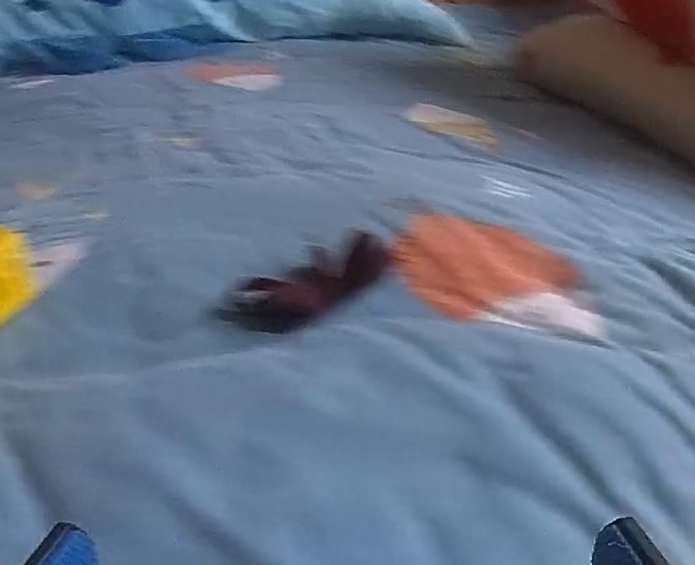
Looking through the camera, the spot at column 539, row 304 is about 41 centimeters away.
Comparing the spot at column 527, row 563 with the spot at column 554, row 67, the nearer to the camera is the spot at column 527, row 563.
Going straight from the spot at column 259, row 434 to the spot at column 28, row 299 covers 19 centimeters.
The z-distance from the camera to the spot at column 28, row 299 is 35 centimeters.
